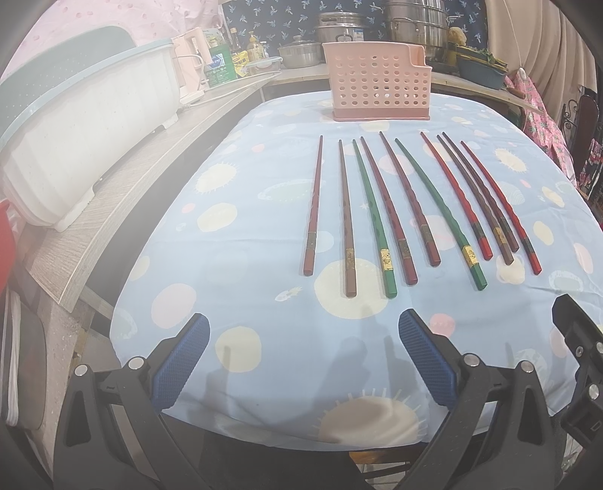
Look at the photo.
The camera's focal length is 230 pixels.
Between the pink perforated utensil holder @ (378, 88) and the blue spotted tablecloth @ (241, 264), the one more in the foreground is the blue spotted tablecloth.
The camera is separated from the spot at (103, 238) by 17.4 centimetres.
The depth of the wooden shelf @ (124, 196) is 19.9 centimetres.
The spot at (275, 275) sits 18.3 centimetres from the camera.
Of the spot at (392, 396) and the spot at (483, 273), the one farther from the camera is the spot at (483, 273).
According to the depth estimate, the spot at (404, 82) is 29.3 centimetres from the camera.
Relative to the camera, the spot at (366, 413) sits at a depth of 10.6 centimetres.
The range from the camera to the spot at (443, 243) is 17.3 centimetres.
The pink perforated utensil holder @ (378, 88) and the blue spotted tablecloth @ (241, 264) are 35.0 centimetres apart.
